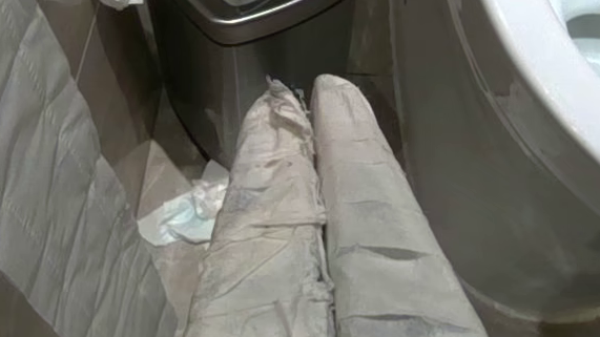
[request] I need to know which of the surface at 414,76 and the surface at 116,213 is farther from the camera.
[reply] The surface at 414,76
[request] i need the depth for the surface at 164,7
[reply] 67.1 centimeters
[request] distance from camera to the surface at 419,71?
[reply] 87.1 centimeters
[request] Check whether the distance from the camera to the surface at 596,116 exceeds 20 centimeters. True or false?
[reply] True
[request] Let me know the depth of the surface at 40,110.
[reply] 28.9 centimeters
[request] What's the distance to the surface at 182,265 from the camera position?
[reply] 82.0 centimeters
